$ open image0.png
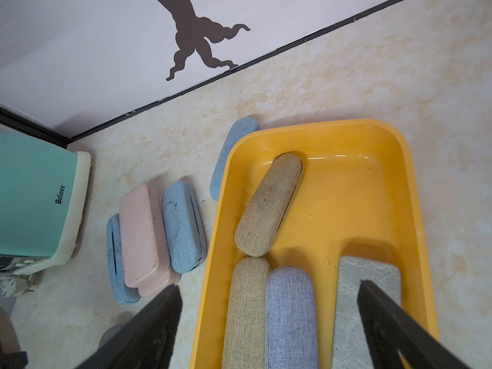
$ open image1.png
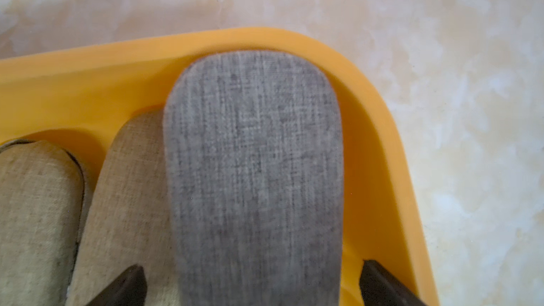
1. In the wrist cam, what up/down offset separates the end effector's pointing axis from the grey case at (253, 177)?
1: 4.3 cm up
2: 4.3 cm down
1
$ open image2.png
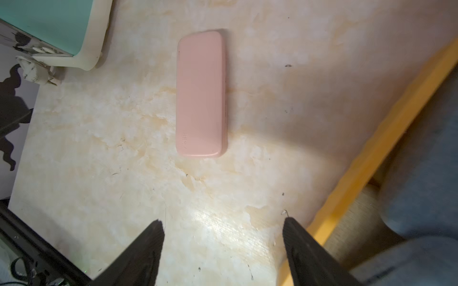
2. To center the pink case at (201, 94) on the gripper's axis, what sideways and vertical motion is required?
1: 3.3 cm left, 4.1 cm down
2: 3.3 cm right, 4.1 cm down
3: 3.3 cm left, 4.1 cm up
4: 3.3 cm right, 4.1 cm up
3
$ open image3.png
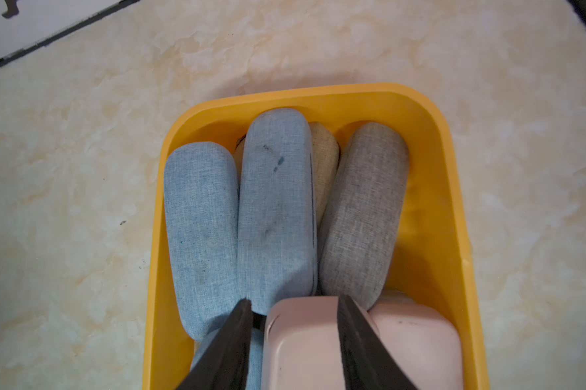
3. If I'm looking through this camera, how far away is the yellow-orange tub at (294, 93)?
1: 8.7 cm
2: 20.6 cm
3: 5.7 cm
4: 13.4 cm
2
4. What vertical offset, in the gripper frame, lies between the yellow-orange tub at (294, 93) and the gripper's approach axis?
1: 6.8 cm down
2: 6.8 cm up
2
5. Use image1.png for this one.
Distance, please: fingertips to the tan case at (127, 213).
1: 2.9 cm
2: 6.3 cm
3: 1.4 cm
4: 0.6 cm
2
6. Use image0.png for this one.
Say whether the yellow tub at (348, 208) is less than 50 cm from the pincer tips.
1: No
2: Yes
2
